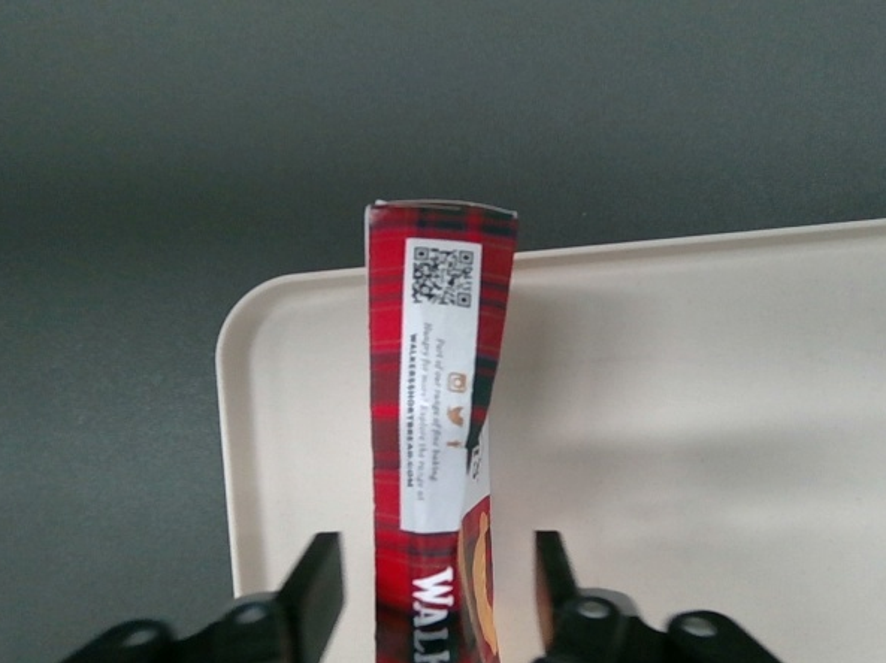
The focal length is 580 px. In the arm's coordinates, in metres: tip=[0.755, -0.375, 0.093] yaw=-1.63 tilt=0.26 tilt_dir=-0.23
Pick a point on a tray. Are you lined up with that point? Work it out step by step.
Tray: pixel (741, 448)
Where the gripper would land: (431, 551)
Offset right in the image ≈ 0.134 m
Offset up in the image ≈ 0.022 m
Image right, in the arm's axes = (cos(yaw), sin(yaw)) = (cos(-1.63), sin(-1.63)) = (-0.059, -0.998)
Image up, in the arm's axes = (-sin(yaw), cos(yaw)) = (0.998, -0.059)
Move = offset right * image right + offset up * image up = 0.134 * (-0.059, -0.998) + 0.022 * (0.998, -0.059) = (0.014, -0.135) m
New position = tip + move = (0.755, -0.375) + (0.014, -0.135) = (0.769, -0.510) m
Distance to move = sqrt(0.014^2 + (-0.135)^2) = 0.136 m
Lined up (within 0.02 m)? 0.136 >= 0.02, so no
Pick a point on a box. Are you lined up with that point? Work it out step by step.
Box: pixel (443, 448)
Where the gripper would land: (431, 551)
Offset right in the image ≈ 0.003 m
Offset up in the image ≈ 0.029 m
Image right, in the arm's axes = (cos(yaw), sin(yaw)) = (cos(-1.63), sin(-1.63)) = (-0.059, -0.998)
Image up, in the arm's axes = (-sin(yaw), cos(yaw)) = (0.998, -0.059)
Move = offset right * image right + offset up * image up = 0.003 * (-0.059, -0.998) + 0.029 * (0.998, -0.059) = (0.029, -0.005) m
New position = tip + move = (0.755, -0.375) + (0.029, -0.005) = (0.784, -0.380) m
Distance to move = sqrt(0.029^2 + (-0.005)^2) = 0.029 m
Lined up (within 0.02 m)? 0.029 >= 0.02, so no
